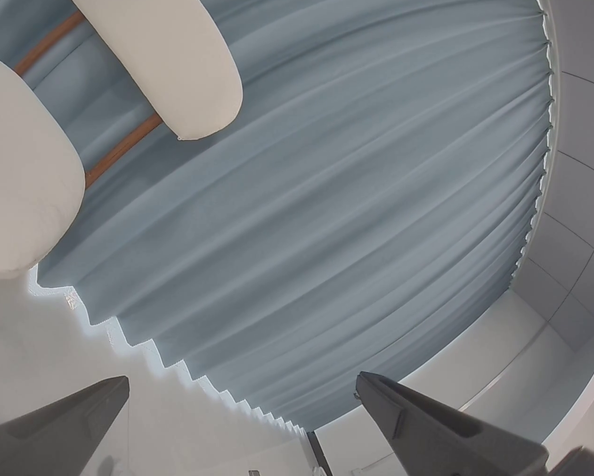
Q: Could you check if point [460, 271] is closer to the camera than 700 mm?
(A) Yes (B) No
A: (B)
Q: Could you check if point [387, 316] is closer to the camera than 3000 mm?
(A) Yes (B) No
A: (A)
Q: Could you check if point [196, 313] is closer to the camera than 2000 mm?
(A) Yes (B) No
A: (A)
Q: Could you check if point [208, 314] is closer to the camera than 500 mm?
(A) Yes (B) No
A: (B)
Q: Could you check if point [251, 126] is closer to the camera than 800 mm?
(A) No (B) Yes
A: (B)
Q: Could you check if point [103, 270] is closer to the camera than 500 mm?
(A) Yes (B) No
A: (B)
